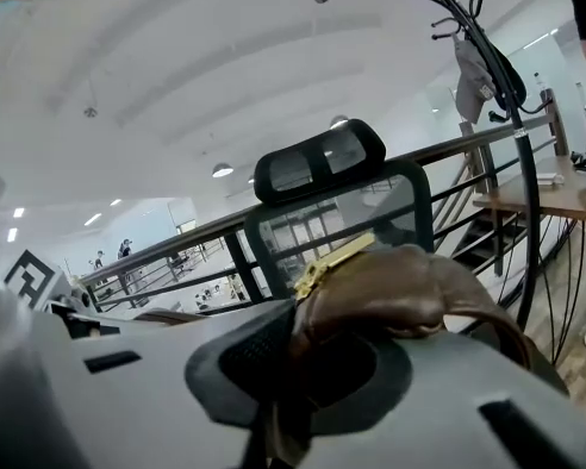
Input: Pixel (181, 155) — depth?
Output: It's about 414.1 cm away.
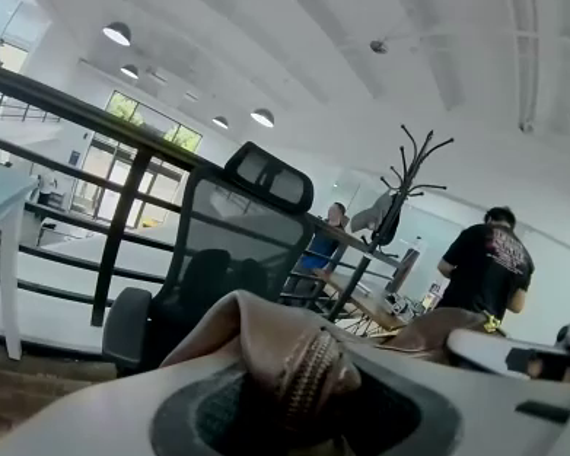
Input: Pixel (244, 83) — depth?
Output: It's about 434.4 cm away.
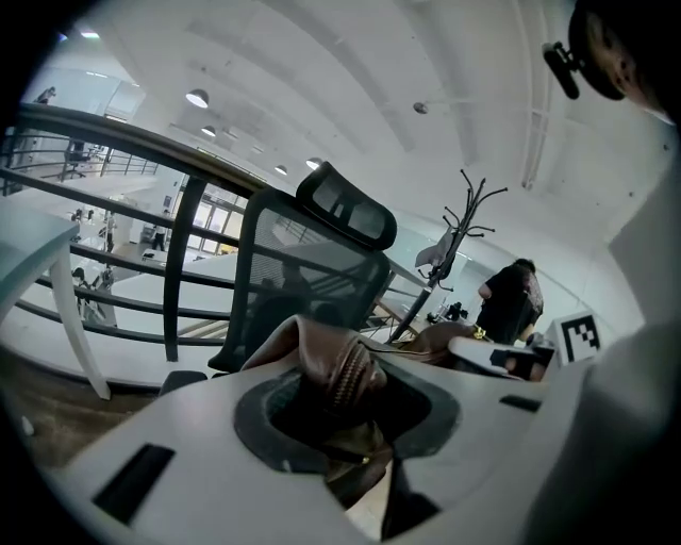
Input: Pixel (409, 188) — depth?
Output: It's about 339.7 cm away.
